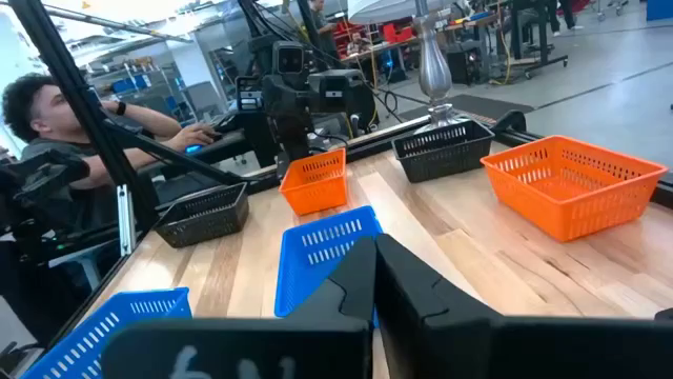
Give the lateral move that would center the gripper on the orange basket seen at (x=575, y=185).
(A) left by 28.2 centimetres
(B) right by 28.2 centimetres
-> B
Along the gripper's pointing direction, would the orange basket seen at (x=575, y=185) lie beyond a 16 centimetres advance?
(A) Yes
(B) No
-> A
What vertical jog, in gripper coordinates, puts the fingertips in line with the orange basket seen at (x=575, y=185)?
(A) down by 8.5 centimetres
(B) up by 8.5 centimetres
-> A
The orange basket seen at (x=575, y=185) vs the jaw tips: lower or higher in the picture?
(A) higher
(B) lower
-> A
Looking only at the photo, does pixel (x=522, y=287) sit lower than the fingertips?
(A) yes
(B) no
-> A
